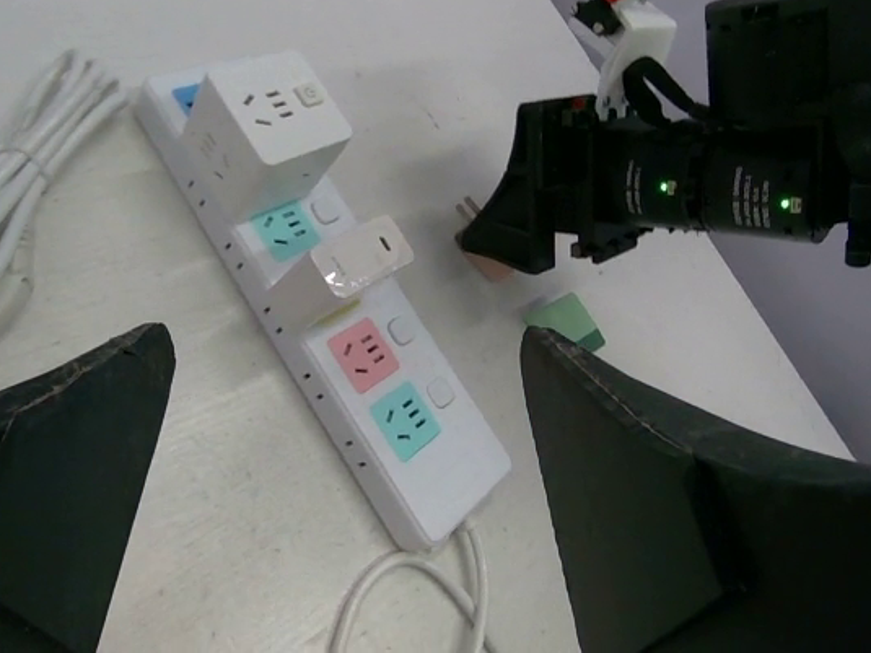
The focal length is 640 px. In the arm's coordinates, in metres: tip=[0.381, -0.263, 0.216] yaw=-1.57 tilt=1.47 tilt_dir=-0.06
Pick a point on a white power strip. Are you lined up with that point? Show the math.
White power strip: pixel (402, 420)
Going straight down, the gripper lands at: (148, 502)
Gap right in the picture ≈ 0.119 m
Gap up in the picture ≈ 0.049 m
Picture right, in the arm's axes = (cos(yaw), sin(yaw)) = (cos(-1.57), sin(-1.57)) = (0.001, -1.000)
Picture up, in the arm's axes = (-sin(yaw), cos(yaw)) = (1.000, 0.001)
Move = gap right · picture right + gap up · picture up = 0.119 · (0.001, -1.000) + 0.049 · (1.000, 0.001) = (0.049, -0.119) m
Target = tip + move = (0.381, -0.263) + (0.049, -0.119) = (0.430, -0.382) m
Length of the move = √(0.049² + (-0.119)²) = 0.129 m
Lined up (within 0.02 m)? 0.129 ≥ 0.02, so no
